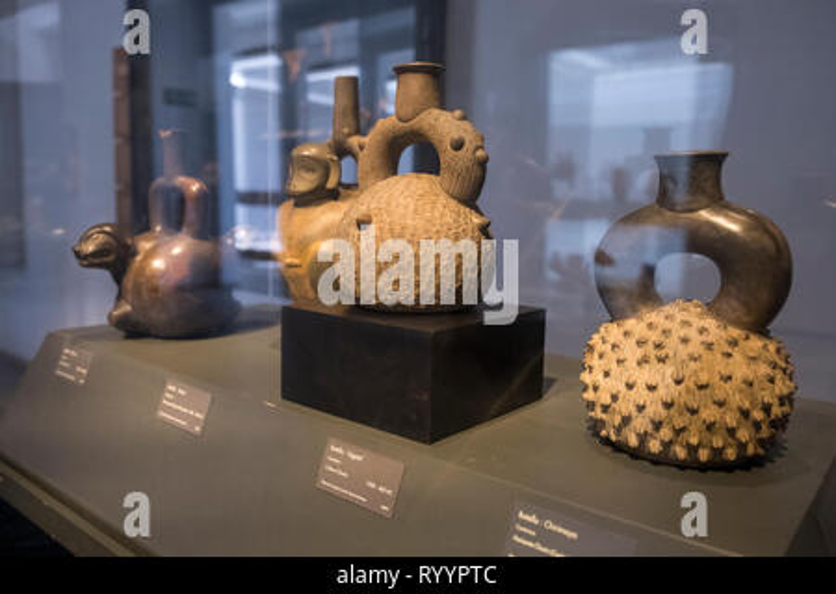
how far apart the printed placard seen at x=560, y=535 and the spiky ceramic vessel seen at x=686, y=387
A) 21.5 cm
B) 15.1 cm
B
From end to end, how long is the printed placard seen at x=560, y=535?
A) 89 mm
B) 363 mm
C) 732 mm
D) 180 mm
A
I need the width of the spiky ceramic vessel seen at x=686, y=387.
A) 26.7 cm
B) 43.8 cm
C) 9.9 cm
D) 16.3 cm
D
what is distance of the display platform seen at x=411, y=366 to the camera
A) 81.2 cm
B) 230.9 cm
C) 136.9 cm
A
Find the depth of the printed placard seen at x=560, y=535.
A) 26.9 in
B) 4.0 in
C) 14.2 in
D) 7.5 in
A
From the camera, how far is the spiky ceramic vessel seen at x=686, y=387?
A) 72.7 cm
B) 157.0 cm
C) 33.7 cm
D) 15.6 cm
A
